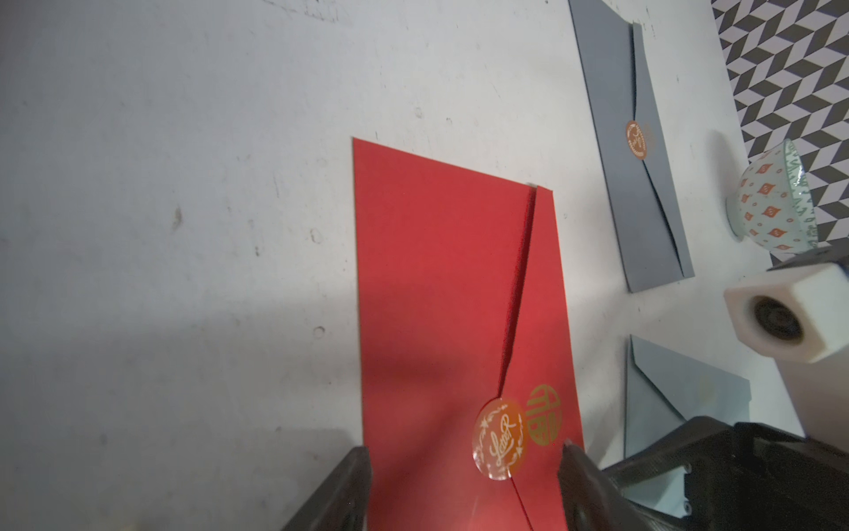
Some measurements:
The gripper tips — how far from the patterned bowl at pixel 770,205? Reply in plain English.
Answer: 41.0 cm from the fingertips.
distance from fingertips to the round orange seal at pixel 499,428? Reply in plain English.
Answer: It measures 4.5 cm.
Determine the left-right offset of the envelope at pixel 464,321 from the fingertips. Reply in plain English.
Answer: 0.7 cm to the right, roughly.
wrist view, how much up or down to line the jaws with the envelope at pixel 464,321? Reply in plain English.
Answer: Offset is 1.5 cm up.
how far ahead of the gripper tips is the envelope at pixel 464,321 along its axis
Reply in plain English.
Answer: Approximately 4.8 cm.
